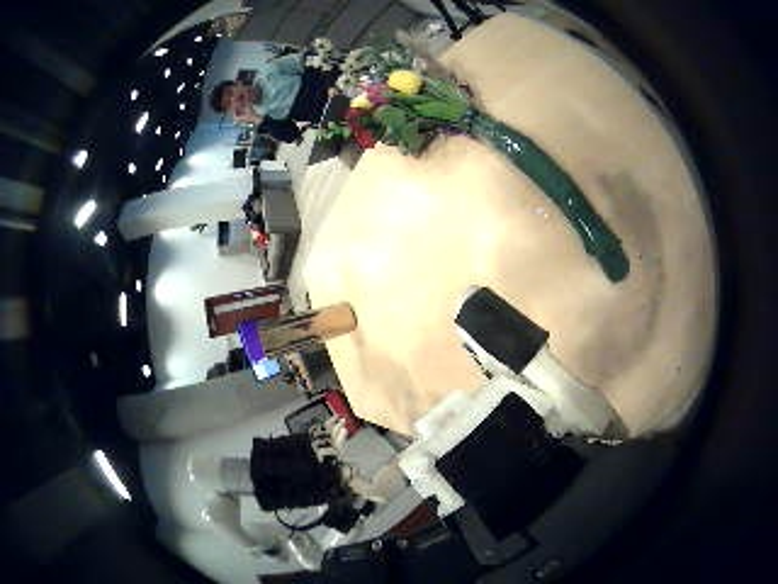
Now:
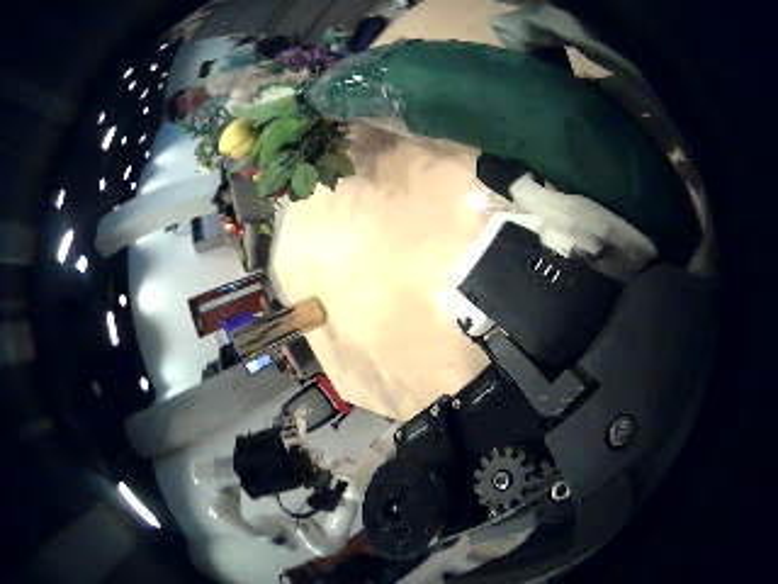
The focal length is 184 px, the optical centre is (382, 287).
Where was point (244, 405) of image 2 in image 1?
[246, 410]
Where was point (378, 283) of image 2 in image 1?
[423, 287]
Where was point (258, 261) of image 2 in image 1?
[279, 273]
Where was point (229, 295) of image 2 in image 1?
[246, 301]
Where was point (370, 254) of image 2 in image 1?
[418, 258]
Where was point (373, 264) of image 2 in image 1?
[420, 267]
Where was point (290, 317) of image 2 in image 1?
[321, 319]
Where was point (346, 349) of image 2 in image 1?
[374, 360]
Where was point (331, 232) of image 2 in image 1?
[377, 237]
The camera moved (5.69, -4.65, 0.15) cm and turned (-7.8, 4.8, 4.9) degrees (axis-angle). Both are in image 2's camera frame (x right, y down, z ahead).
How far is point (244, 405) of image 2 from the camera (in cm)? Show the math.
Match in image 1: (246, 410)
Lens distortion: too large to triangulate
Depth by eye ≈ 178.7 cm
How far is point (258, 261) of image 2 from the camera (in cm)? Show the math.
Match in image 1: (279, 273)
Lens distortion: too large to triangulate
Depth by eye ≈ 320.1 cm
